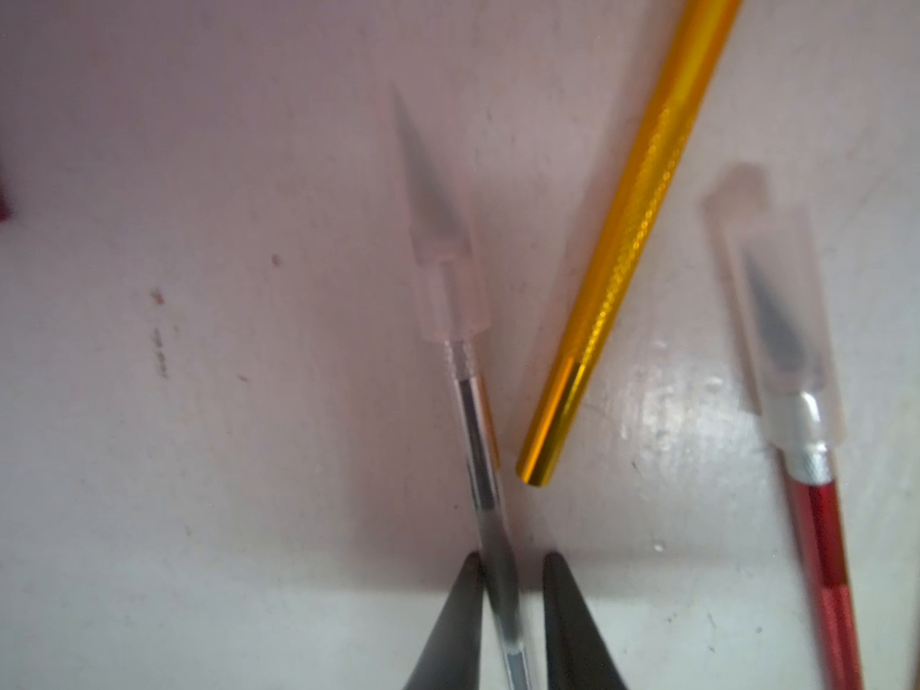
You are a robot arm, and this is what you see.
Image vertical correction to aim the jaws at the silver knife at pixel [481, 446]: Up.
